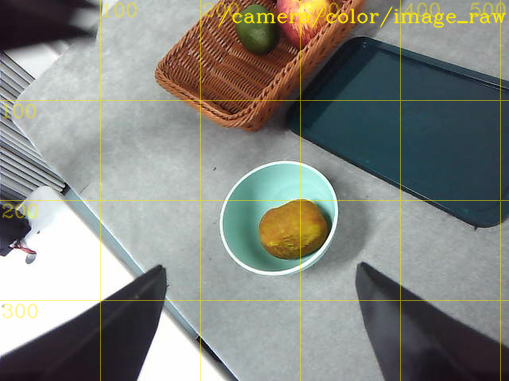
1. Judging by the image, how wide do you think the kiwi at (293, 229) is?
2.7 inches
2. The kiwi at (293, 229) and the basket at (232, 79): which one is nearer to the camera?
The kiwi
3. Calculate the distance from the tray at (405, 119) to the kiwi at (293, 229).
7.3 inches
